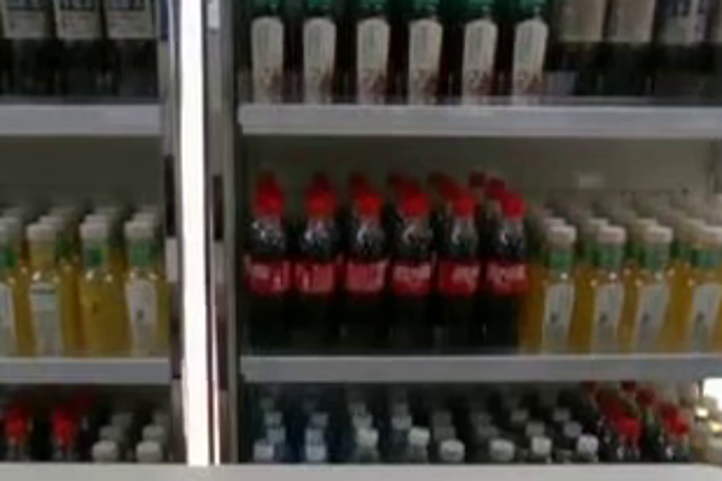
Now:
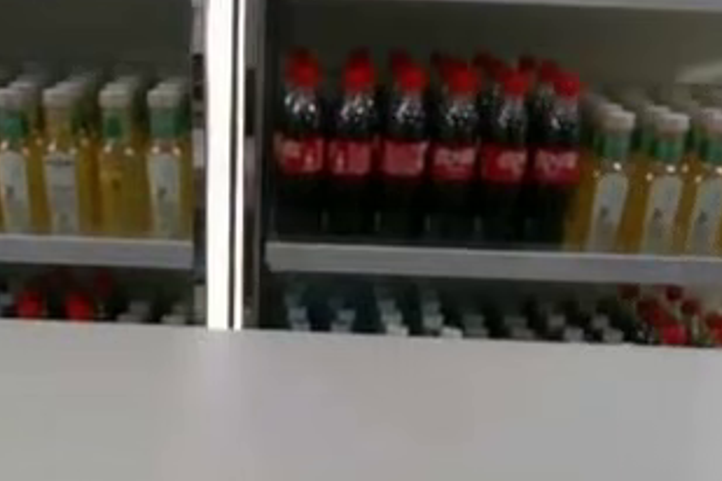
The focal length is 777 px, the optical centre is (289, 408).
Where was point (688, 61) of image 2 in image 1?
[626, 172]
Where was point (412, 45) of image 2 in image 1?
[369, 169]
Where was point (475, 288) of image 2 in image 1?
[441, 388]
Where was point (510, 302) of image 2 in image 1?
[476, 398]
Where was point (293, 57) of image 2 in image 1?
[260, 185]
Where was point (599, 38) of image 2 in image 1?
[541, 155]
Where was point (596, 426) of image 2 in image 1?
out of view
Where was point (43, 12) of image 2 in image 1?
[27, 149]
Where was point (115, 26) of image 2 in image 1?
[94, 159]
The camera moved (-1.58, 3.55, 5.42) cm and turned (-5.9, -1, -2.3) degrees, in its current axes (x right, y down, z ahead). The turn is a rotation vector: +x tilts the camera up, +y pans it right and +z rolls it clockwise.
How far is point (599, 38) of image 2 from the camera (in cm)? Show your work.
Same point in image 1: (541, 155)
Lens distortion: small
Without the rotation = (541, 155) rotated by (5.9, 1, 2.3) degrees = (579, 73)
Parallax in y = 73 - 38 = 35 px
Pixels from centre = 73 - 408 = -335 px
Depth = (focal length · move down - pixels from centre · move ahead) / parallax = (777 · 3.55 - (-335) · 5.42) / 35 = (2758.35 - (-1815.7)) / 35 = 4574.05 / 35 = 130.7 cm
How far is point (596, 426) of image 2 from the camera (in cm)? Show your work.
Same point in image 1: out of view, so can't triangulate
Estimated depth ≈ 48.0 cm
